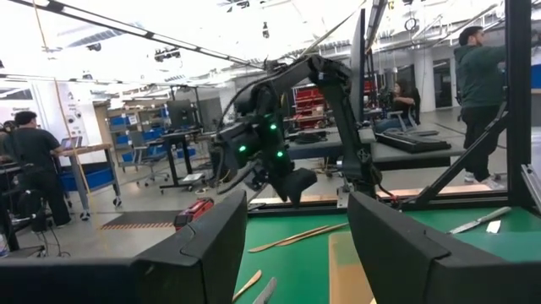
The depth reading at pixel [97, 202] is 4.1 meters.
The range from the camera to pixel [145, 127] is 4.8 meters.
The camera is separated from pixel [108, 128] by 4.7 meters.
